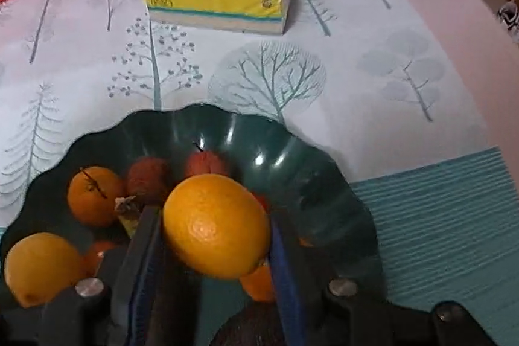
Query: To reach the dark green fruit bowl at pixel (298,178), does the large yellow-orange citrus at pixel (214,224) need to go left or right, judging by the image?
A) right B) left
Result: A
Query: would the large yellow-orange citrus at pixel (214,224) travel farther from the camera or closer to it on its way to the dark green fruit bowl at pixel (298,178)?
A) farther B) closer
Result: A
Query: Does the large yellow-orange citrus at pixel (214,224) stay within the width that fits between gripper fingers opened to 0.02 metres?
A) No B) Yes
Result: A
